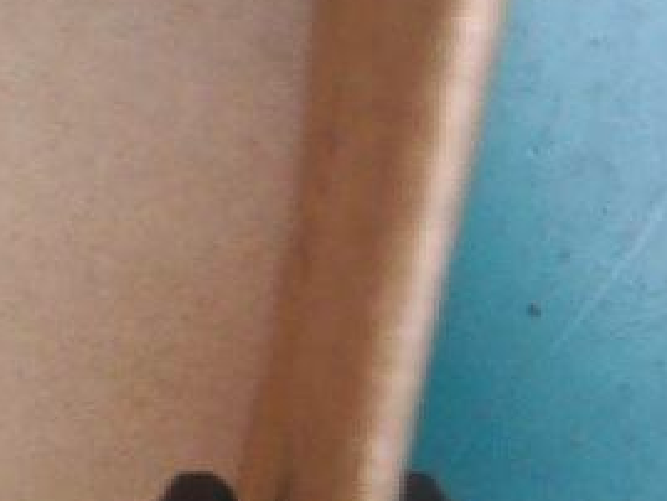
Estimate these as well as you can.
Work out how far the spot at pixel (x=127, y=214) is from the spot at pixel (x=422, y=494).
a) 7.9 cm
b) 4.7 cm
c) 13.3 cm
a
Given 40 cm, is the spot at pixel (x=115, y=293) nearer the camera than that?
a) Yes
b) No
a
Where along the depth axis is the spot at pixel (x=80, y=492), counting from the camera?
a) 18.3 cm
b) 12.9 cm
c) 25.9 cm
a
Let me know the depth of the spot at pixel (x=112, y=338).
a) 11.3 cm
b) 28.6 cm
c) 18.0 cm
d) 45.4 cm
c
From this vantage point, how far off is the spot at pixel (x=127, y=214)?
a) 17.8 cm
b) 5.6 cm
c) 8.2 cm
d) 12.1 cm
a
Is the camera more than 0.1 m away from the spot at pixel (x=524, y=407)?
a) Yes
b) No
a
